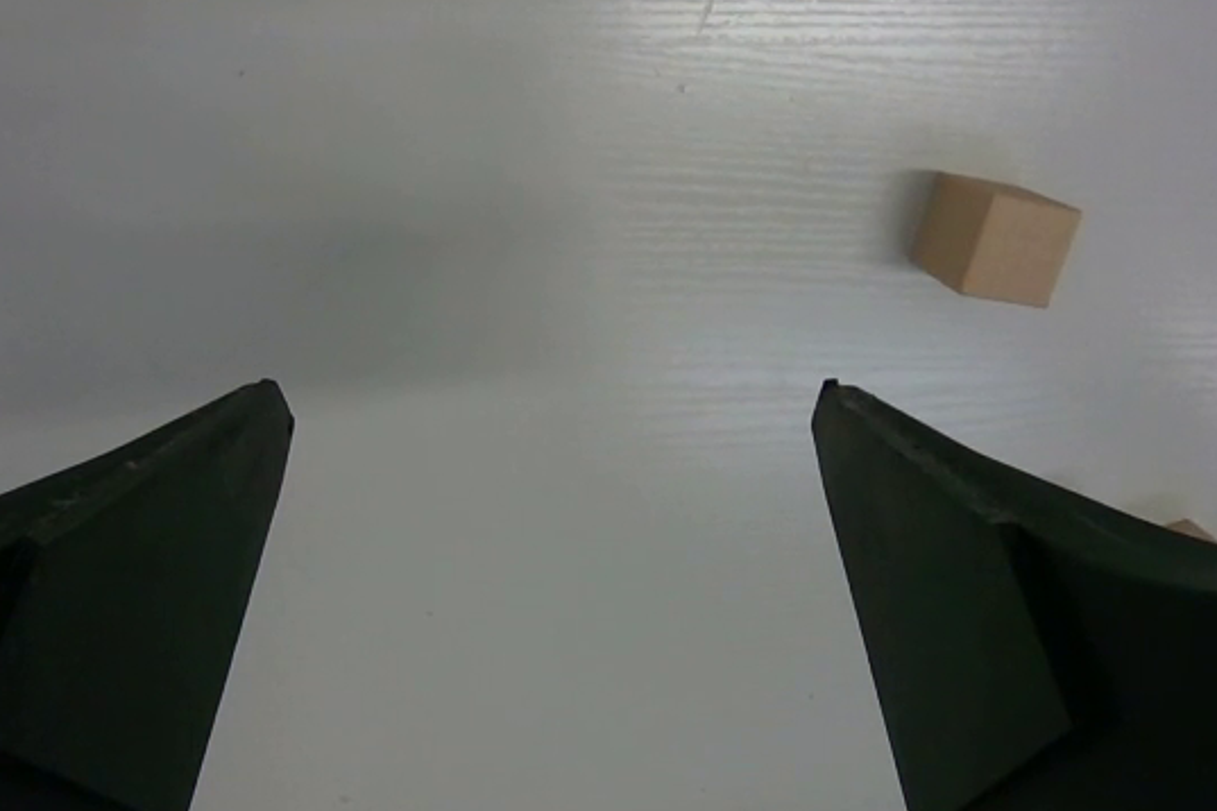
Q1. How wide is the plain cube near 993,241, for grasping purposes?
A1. 1.6 in

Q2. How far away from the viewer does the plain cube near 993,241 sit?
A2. 9.6 in

